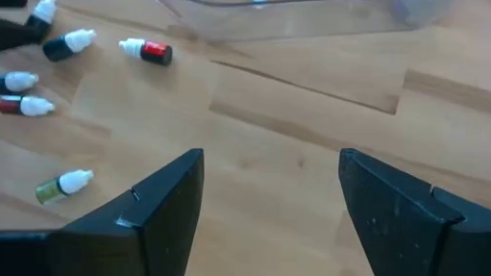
Input: what's the in-plane offset to the bottle at (x=57, y=188) from the tool tip's line
(a) 17.5 centimeters right, then 9.9 centimeters up
(b) 17.5 centimeters left, then 9.9 centimeters up
(c) 17.5 centimeters right, then 9.9 centimeters down
(d) 17.5 centimeters left, then 9.9 centimeters down
Output: (d)
Input: At what distance from the camera does the bottle at (x=57, y=188) appear?
(a) 57.0 centimeters
(b) 26.7 centimeters
Output: (b)
